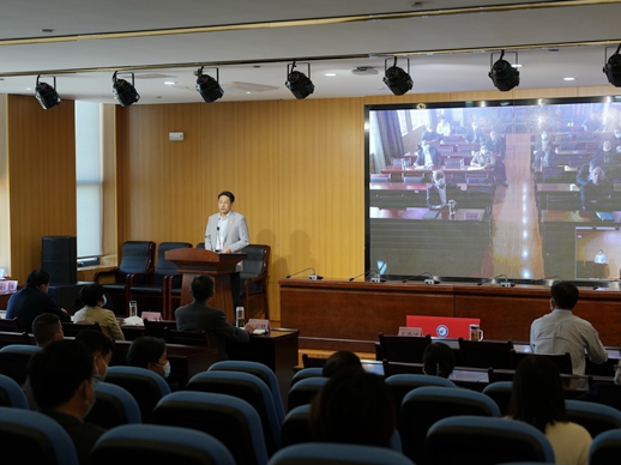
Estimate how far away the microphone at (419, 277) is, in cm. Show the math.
Edge pixels: (405, 276), (439, 279)
Physical size across the line of sight ~ 37.3 cm
Apparent size = sqrt((439 - 405)**2 + (279 - 276)**2) = 34 px
Focal length ~ 1140 px
Distance from the camera = focal length * physical size / apparent size = 1140 * 37.3 / 34 = 1250.6 cm
